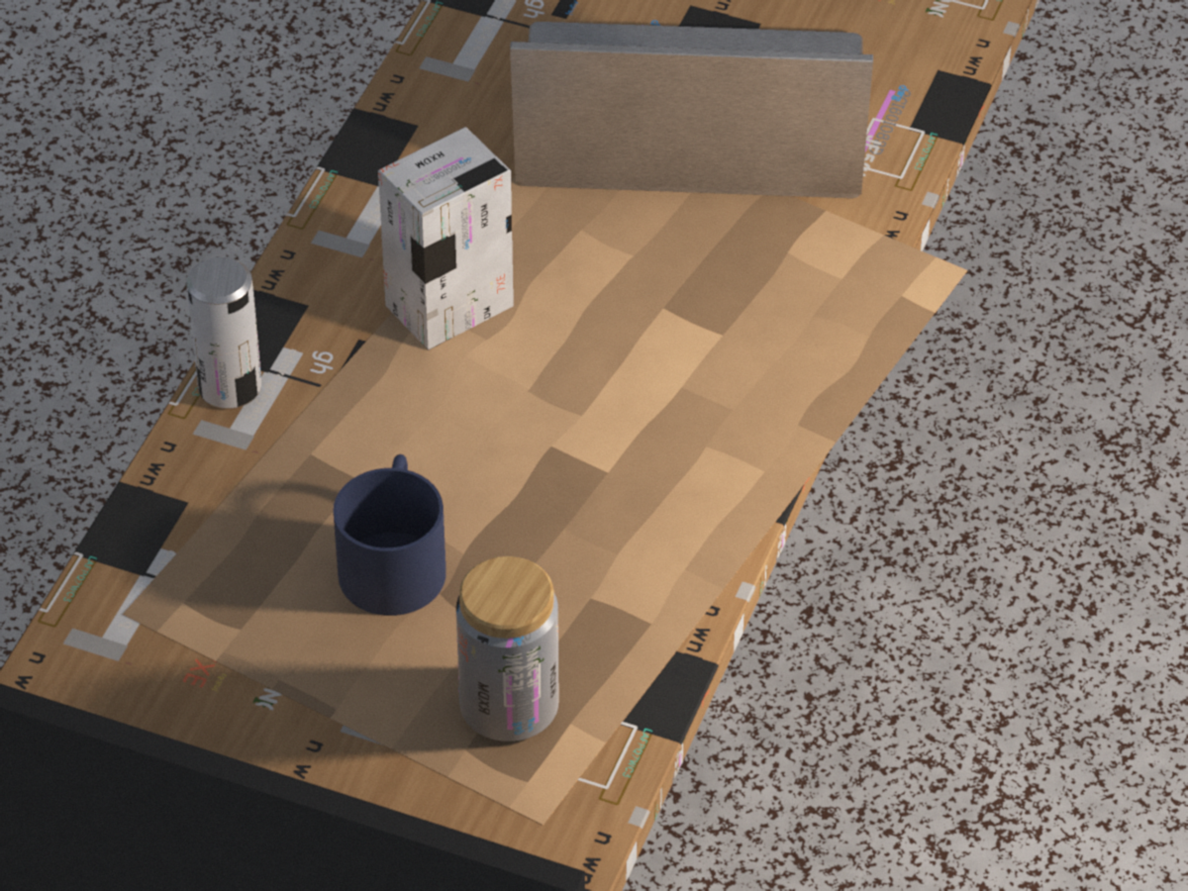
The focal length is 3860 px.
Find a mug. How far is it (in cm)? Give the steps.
Pixel: (390, 540)
Edge pixels: (385, 468), (395, 615)
Span in pixels = √((395 − 385)² + (615 − 468)²) = 147 px
True span ≈ 11.7 cm
Depth = focal length × true span ÷ span in pixels = 3860 × 11.7 ÷ 147 = 307.2 cm
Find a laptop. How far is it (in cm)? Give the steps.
Pixel: (690, 109)
Edge pixels: (513, 103), (867, 116)
Span in pixels = √((867 − 513)² + (116 − 103)²) = 354 px
True span ≈ 30.2 cm
Depth = focal length × true span ÷ span in pixels = 3860 × 30.2 ÷ 354 = 329.3 cm
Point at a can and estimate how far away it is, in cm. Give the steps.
Pixel: (224, 332)
Edge pixels: (192, 336), (256, 329)
Span in pixels = √((256 − 192)² + (336 − 329)²) = 64 px
True span ≈ 5.3 cm
Depth = focal length × true span ÷ span in pixels = 3860 × 5.3 ÷ 64 = 319.7 cm
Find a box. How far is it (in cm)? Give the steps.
Pixel: (446, 238)
Edge pixels: (383, 242), (511, 235)
Span in pixels = √((511 − 383)² + (242 − 235)²) = 128 px
True span ≈ 10.8 cm
Depth = focal length × true span ÷ span in pixels = 3860 × 10.8 ÷ 128 = 325.7 cm
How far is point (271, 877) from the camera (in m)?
2.863
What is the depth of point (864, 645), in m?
4.025
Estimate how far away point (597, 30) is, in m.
3.513
